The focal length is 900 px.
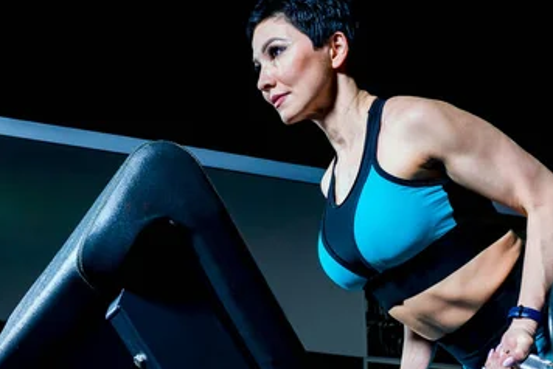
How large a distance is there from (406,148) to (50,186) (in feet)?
12.5

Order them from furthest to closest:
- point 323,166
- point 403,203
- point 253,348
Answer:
point 323,166 → point 403,203 → point 253,348

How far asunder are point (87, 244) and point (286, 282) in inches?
180

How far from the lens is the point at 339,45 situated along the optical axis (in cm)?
193

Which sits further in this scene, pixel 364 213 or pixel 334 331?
pixel 334 331

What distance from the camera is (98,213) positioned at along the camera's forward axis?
3.07ft

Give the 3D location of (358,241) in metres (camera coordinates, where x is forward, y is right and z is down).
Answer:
(1.76, 0.16, 0.11)

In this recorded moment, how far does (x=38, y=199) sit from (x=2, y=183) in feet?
0.71

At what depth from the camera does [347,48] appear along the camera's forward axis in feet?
6.37

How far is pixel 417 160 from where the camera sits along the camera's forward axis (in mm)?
1677

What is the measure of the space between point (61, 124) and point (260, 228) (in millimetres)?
1643

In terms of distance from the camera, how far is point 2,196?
513 centimetres

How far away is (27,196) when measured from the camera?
5156 millimetres

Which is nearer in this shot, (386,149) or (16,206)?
(386,149)

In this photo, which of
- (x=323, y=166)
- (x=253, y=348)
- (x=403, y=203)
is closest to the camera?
(x=253, y=348)

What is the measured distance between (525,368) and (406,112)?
56 cm

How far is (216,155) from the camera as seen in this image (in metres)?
5.22

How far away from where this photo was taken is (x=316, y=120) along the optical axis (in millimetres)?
1950

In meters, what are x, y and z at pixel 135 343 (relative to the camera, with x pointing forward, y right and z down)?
(0.94, -0.15, 0.17)

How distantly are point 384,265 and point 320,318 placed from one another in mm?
3858

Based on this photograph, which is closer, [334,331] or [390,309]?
[390,309]

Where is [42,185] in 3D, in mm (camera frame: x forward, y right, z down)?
(5176, -1336, 5)

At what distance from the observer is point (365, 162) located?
5.75ft
